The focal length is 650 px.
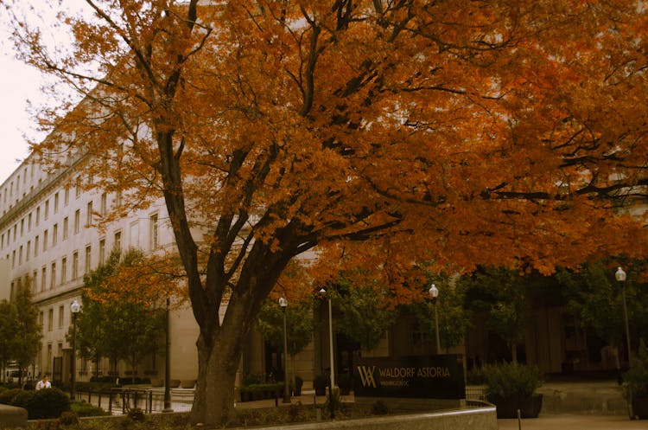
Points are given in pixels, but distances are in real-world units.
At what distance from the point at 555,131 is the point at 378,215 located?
4.39m

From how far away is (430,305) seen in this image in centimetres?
3609

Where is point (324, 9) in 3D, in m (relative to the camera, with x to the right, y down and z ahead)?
(0.01, -3.64, 11.46)

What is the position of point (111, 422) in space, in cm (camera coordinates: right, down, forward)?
(-494, 483, 1508)

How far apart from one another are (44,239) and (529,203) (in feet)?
205

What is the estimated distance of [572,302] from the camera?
35312 millimetres

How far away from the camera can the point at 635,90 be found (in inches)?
439

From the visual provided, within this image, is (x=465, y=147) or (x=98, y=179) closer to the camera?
(x=465, y=147)

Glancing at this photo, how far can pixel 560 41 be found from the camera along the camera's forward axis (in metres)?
10.8

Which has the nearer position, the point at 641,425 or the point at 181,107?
the point at 181,107

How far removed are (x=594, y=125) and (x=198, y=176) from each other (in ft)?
34.9

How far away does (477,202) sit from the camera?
39.4 feet

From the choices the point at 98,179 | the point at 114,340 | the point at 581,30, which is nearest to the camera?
the point at 581,30

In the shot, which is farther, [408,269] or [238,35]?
[408,269]

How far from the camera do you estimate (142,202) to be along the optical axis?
56.4 ft

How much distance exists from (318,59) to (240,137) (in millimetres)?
2337

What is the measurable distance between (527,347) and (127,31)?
39213mm

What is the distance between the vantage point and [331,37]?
474 inches

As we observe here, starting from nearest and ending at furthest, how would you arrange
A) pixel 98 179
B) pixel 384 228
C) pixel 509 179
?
1. pixel 509 179
2. pixel 384 228
3. pixel 98 179

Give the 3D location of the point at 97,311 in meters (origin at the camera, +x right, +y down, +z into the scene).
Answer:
(-13.95, 5.95, 39.84)

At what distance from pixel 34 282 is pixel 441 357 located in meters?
61.9

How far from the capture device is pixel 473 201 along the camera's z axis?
12.0m

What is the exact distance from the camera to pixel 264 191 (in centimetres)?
1372
